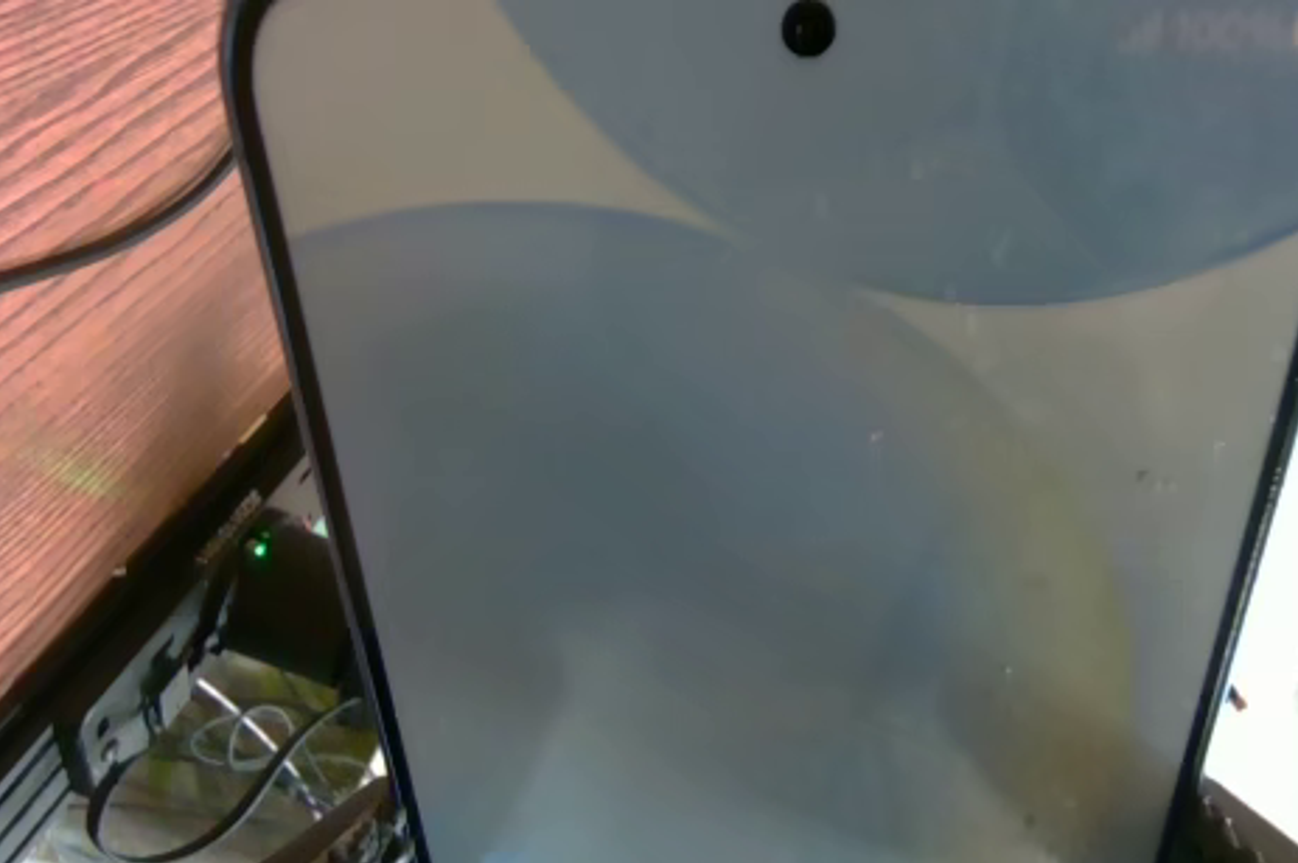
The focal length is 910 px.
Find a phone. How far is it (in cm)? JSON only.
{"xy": [805, 295], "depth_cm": 6.8}
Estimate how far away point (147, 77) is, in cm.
26.2
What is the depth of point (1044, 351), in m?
0.07
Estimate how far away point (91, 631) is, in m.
0.34
